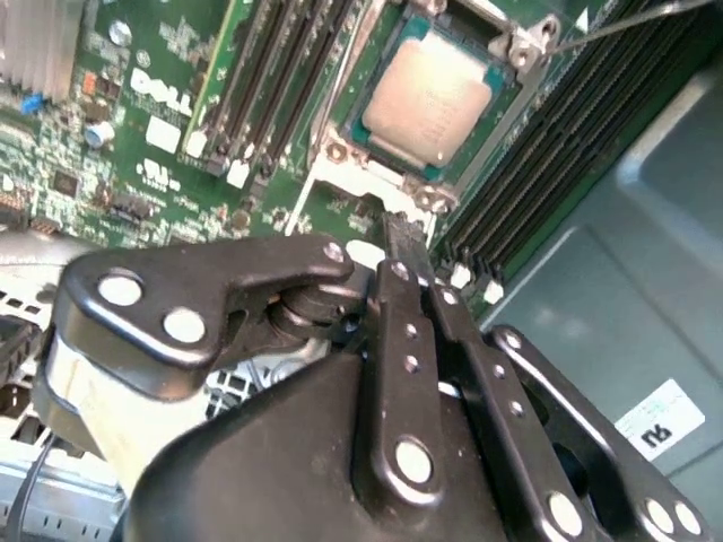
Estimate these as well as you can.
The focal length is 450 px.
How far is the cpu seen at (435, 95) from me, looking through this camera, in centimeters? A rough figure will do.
About 18 centimeters
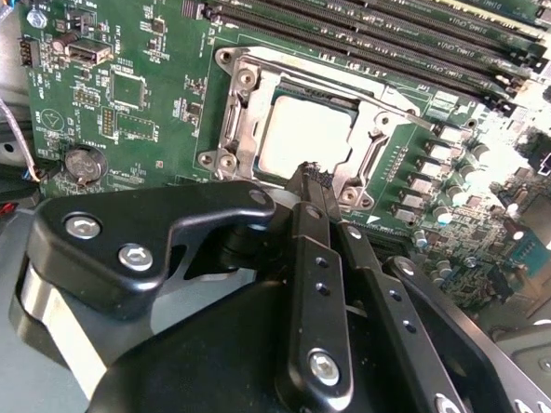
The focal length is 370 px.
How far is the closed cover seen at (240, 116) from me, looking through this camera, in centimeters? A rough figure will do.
About 18 centimeters
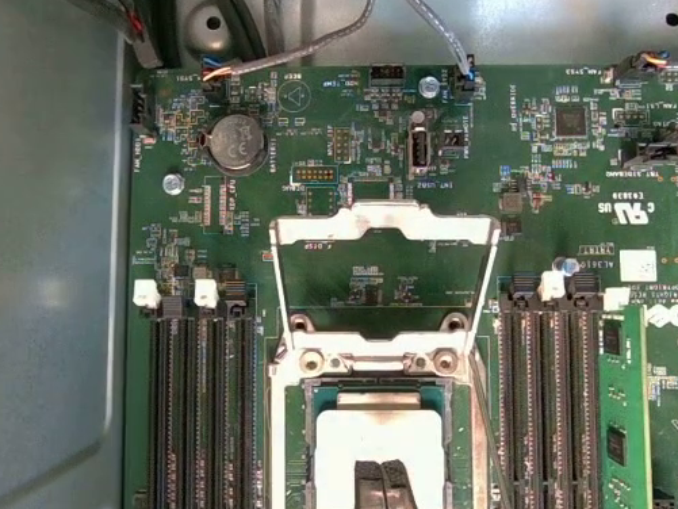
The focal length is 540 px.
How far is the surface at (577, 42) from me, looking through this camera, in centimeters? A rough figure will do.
About 21 centimeters
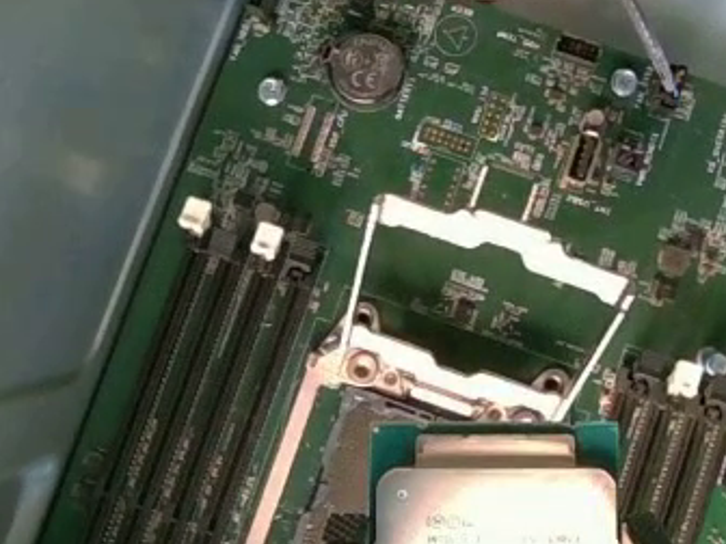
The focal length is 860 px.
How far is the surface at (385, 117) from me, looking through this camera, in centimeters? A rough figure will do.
About 24 centimeters
